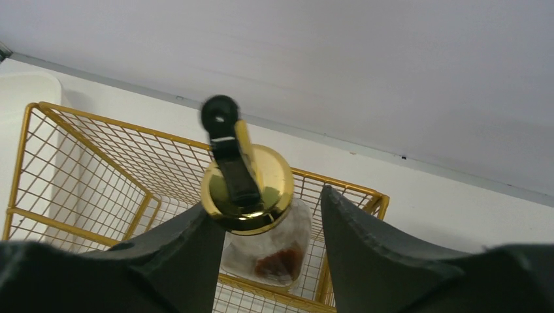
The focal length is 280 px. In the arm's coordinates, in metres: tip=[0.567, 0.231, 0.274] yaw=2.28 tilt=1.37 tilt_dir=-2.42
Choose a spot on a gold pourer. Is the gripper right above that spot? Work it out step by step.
Gold pourer: pixel (247, 188)
Where the gripper would land: (275, 192)
Gap right in the image: about -0.006 m
Gap up in the image: about -0.020 m
Image right, in the arm's axes = (cos(yaw), sin(yaw)) = (cos(2.28), sin(2.28)) = (-0.651, 0.759)
Image up, in the arm's axes = (-sin(yaw), cos(yaw)) = (-0.759, -0.651)
Move = gap right * image right + gap up * image up = -0.006 * (-0.651, 0.759) + (-0.020) * (-0.759, -0.651) = (0.019, 0.008) m
New position = tip + move = (0.567, 0.231) + (0.019, 0.008) = (0.586, 0.239) m
Distance to move = sqrt(0.019^2 + 0.008^2) = 0.021 m
Lined up (within 0.02 m)? 0.021 >= 0.02, so no
